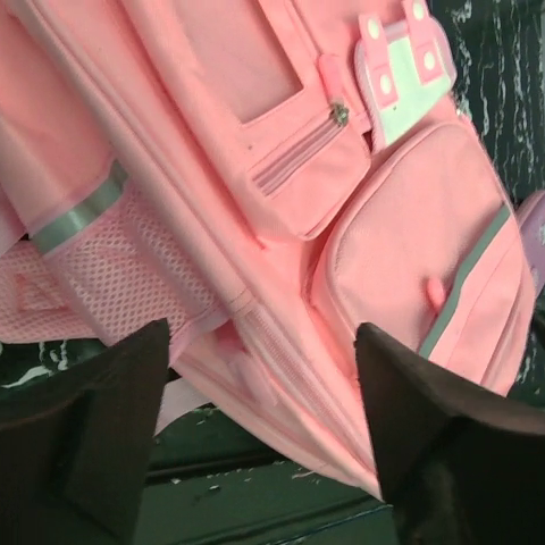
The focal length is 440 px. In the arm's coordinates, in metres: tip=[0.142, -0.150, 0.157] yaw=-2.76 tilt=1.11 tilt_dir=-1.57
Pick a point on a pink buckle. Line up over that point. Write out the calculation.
Pink buckle: pixel (374, 40)
Where the gripper would land: (176, 331)
Offset right in the picture: about 0.111 m
Offset up in the picture: about 0.177 m
Picture right, in the arm's axes = (cos(yaw), sin(yaw)) = (cos(-2.76), sin(-2.76)) = (-0.928, -0.372)
Picture up, in the arm's axes = (-sin(yaw), cos(yaw)) = (0.372, -0.928)
Move = offset right * picture right + offset up * picture up = 0.111 * (-0.928, -0.372) + 0.177 * (0.372, -0.928) = (-0.037, -0.206) m
New position = tip + move = (0.142, -0.150) + (-0.037, -0.206) = (0.105, -0.356) m
Length of the move = sqrt((-0.037)^2 + (-0.206)^2) = 0.209 m
Lined up before moving (within 0.02 m)? 0.209 >= 0.02, so no
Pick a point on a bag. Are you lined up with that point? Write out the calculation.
Bag: pixel (260, 175)
Where the gripper would land: (176, 331)
Offset right in the picture: about 0.021 m
Offset up in the picture: about 0.068 m
Picture right, in the arm's axes = (cos(yaw), sin(yaw)) = (cos(-2.76), sin(-2.76)) = (-0.928, -0.372)
Picture up, in the arm's axes = (-sin(yaw), cos(yaw)) = (0.372, -0.928)
Move = offset right * picture right + offset up * picture up = 0.021 * (-0.928, -0.372) + 0.068 * (0.372, -0.928) = (0.006, -0.071) m
New position = tip + move = (0.142, -0.150) + (0.006, -0.071) = (0.148, -0.221) m
Length of the move = sqrt(0.006^2 + (-0.071)^2) = 0.071 m
Lined up (within 0.02 m)? 0.071 >= 0.02, so no
